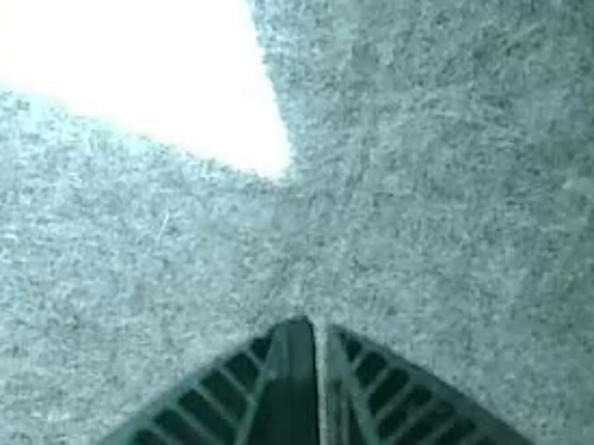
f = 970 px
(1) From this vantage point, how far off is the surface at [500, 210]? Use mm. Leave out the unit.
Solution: 225
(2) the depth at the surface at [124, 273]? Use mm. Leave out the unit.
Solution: 240
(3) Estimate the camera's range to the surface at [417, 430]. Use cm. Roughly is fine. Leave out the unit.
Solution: 11
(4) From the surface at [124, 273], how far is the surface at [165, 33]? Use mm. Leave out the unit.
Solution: 59
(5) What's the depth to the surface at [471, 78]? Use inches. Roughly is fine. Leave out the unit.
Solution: 9
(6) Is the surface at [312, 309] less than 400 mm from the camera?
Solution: Yes
